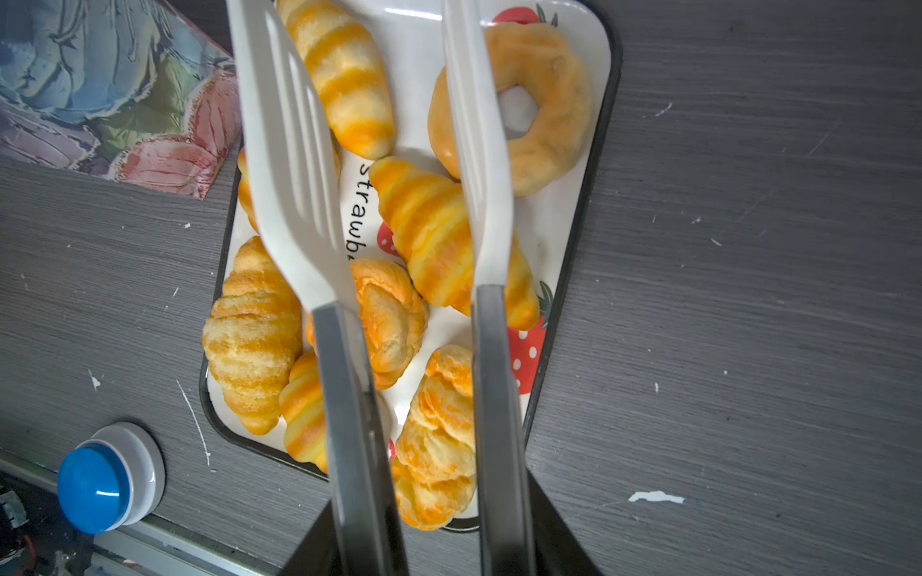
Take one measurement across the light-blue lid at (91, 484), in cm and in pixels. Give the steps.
True size: about 7.0 cm
Opposite edges: (74, 451), (112, 526)
Apparent size = sqrt((112 - 74)^2 + (526 - 451)^2) = 84 px
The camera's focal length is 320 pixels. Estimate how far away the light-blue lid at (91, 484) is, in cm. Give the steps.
Depth = focal length * true size / apparent size = 320 * 7.0 / 84 = 26.7 cm
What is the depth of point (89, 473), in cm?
27.7
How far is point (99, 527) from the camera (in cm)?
28.0
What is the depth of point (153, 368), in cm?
30.3
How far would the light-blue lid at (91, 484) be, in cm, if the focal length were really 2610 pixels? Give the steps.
Depth = focal length * true size / apparent size = 2610 * 7.0 / 84 = 217.5 cm
